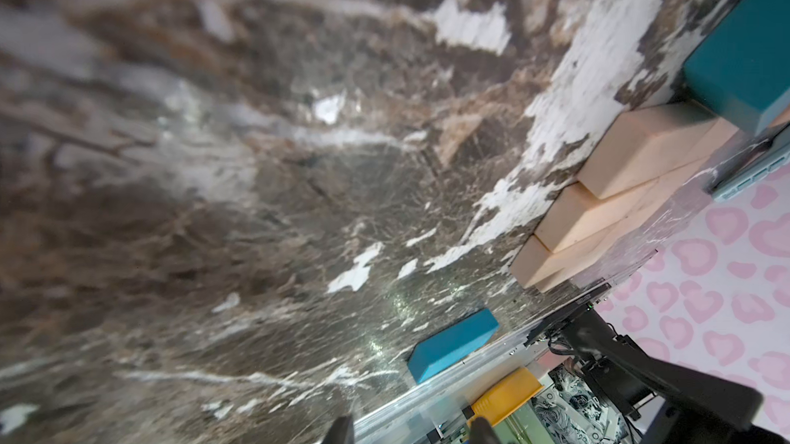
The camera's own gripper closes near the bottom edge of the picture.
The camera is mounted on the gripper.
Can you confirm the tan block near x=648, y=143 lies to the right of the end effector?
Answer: yep
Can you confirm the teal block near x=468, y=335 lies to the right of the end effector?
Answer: yep
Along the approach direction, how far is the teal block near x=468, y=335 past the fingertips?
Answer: Approximately 10.8 cm.
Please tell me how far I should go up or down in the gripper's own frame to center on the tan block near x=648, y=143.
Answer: In gripper coordinates, the vertical correction needed to align with the tan block near x=648, y=143 is 6.4 cm up.
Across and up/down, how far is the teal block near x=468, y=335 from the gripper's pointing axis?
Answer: It's 3.6 cm right and 5.9 cm down in the gripper's frame.
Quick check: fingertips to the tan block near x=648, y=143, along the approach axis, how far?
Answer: Around 6.2 cm forward.
